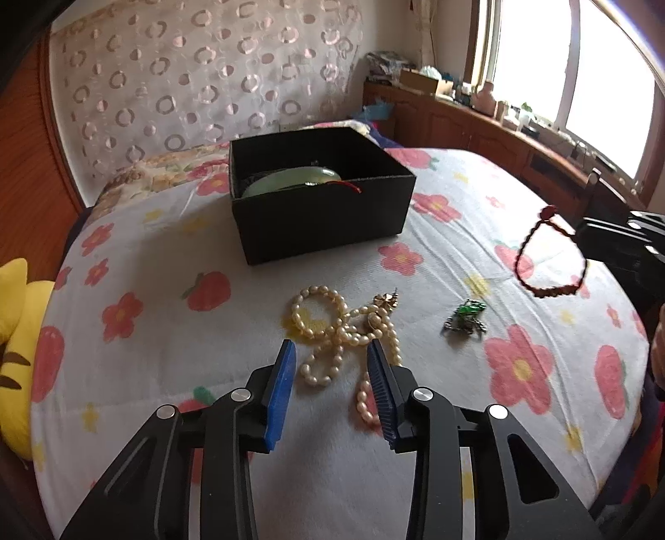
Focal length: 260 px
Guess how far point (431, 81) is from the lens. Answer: About 118.6 cm.
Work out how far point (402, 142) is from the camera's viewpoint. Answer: About 163.0 cm.
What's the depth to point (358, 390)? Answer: About 12.4 cm.
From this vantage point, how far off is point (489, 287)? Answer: About 17.4 cm.
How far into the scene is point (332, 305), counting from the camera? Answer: About 15.8 cm.
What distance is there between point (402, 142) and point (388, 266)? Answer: About 183.7 cm.
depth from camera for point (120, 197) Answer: About 68.8 cm.
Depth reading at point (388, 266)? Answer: About 18.3 cm.
